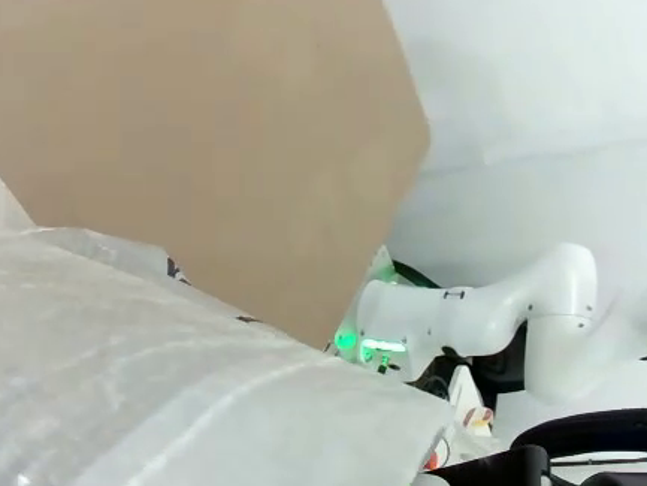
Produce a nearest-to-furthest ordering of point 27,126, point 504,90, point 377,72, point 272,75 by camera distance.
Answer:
1. point 27,126
2. point 272,75
3. point 377,72
4. point 504,90

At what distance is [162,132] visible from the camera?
1.393ft

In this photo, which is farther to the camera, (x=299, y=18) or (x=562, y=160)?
(x=562, y=160)

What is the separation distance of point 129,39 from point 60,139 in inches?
4.31

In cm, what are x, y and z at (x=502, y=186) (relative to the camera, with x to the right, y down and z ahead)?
(38.8, -12.5, 112.9)

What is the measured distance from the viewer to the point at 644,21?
0.764 m

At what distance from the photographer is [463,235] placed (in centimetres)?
125.5

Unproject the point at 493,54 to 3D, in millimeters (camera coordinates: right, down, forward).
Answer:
(321, -352, 942)

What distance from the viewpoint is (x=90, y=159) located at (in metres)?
0.365

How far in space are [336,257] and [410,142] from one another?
0.283 meters

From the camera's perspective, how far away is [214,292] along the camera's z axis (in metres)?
0.465

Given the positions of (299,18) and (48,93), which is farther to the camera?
(299,18)

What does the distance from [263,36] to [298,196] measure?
0.173 metres

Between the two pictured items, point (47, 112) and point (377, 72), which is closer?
point (47, 112)

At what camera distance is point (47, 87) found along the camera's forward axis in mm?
335

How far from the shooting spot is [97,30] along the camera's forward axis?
1.220 ft

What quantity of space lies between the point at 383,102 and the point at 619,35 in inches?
18.43

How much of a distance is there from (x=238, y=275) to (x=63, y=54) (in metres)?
0.249

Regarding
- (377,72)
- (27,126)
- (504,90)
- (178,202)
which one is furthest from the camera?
(504,90)

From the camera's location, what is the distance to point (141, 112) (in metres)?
0.407

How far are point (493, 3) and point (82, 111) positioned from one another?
2.545ft

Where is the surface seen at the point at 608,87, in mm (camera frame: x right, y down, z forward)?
(528, -290, 880)

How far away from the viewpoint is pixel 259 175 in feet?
1.706
